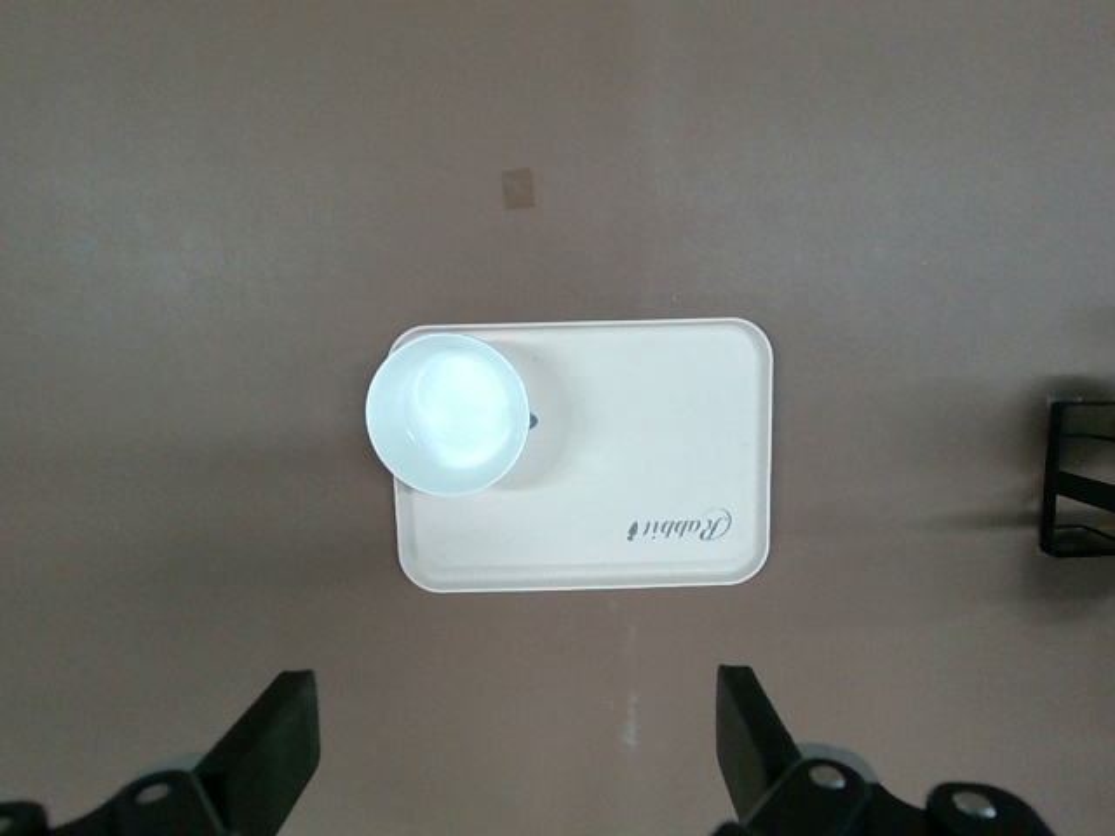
What is the distance between the white bowl near column 448, row 413 and the cream tray near column 671, row 438, measured point to point?
The direct distance between the white bowl and the cream tray works out to 18.0 cm.
Check whether the width of the white bowl is under 20 cm. Return a boolean.
True
